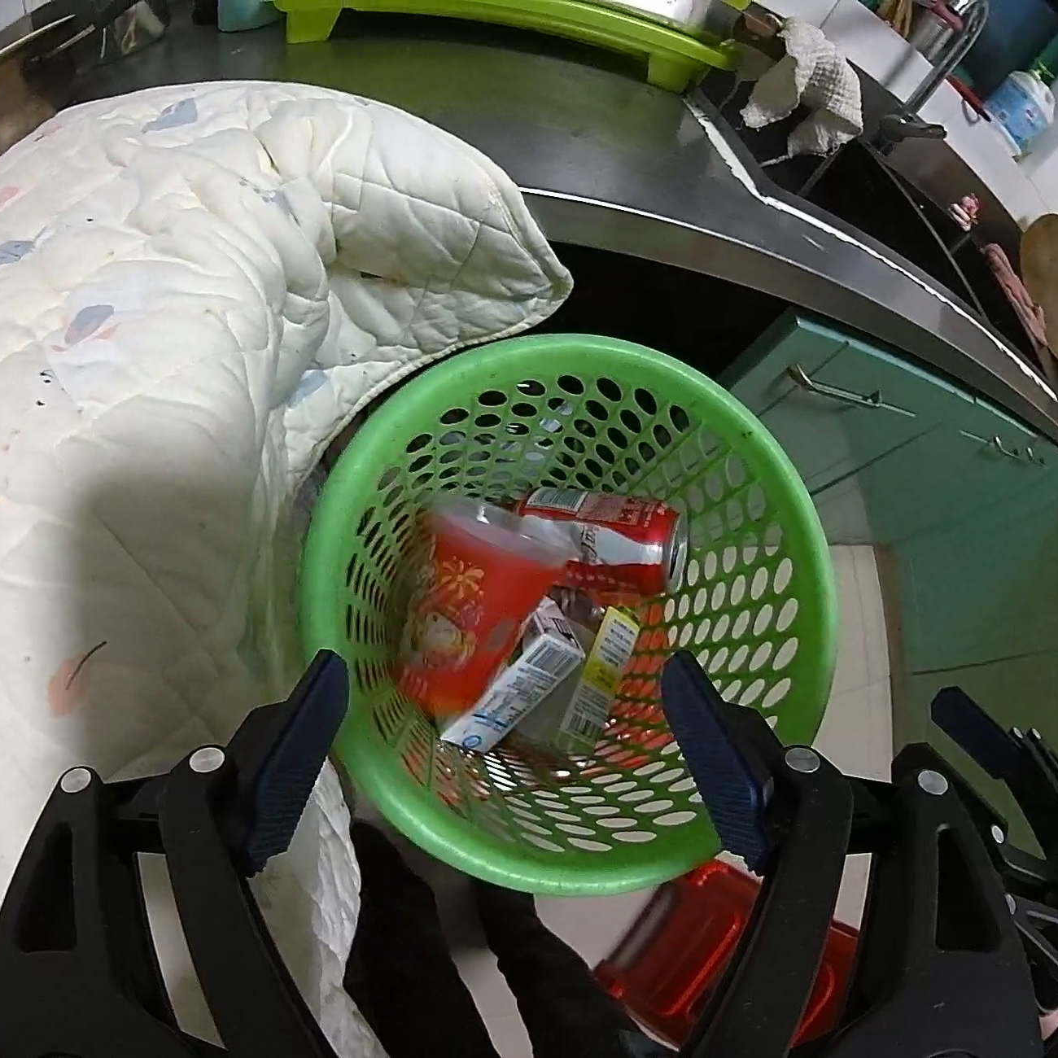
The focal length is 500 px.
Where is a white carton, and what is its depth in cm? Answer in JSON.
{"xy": [552, 652], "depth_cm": 30.6}
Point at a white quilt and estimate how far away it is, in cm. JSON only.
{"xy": [109, 347], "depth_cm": 12.1}
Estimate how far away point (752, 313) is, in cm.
30.7
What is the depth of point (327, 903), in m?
0.181
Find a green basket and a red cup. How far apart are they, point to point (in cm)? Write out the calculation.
Green basket: pixel (502, 420), depth ≈ 27.6 cm
Red cup: pixel (484, 574), depth ≈ 26.7 cm
Gap across the image ≈ 8.5 cm
Depth gap = 27.6 − 26.7 = 0.9 cm
Straight-line distance = √(gap across the image² + depth gap²) = √(8.5² + 0.9²) = 8.5 cm
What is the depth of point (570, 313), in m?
0.318
